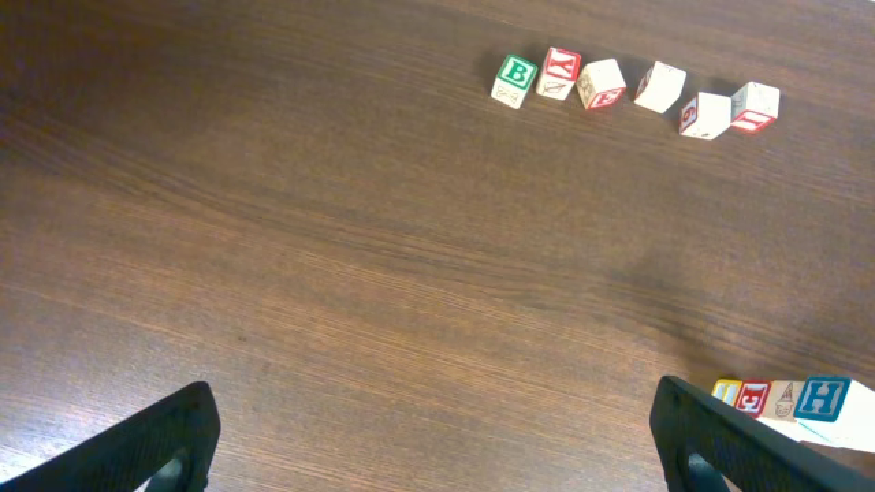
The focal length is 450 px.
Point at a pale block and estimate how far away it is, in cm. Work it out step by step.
Position in the image: (706, 114)
Edge pixels: (702, 138), (709, 93)
Size in pixels = sqrt((709 - 702)^2 + (138 - 93)^2) = 46 px
Real size: about 4.1 cm
Distance from the camera = focal length * real size / size in pixels = 450 * 4.1 / 46 = 40.1 cm
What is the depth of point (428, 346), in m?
0.367
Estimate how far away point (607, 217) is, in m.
0.403
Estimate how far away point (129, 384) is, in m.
0.348
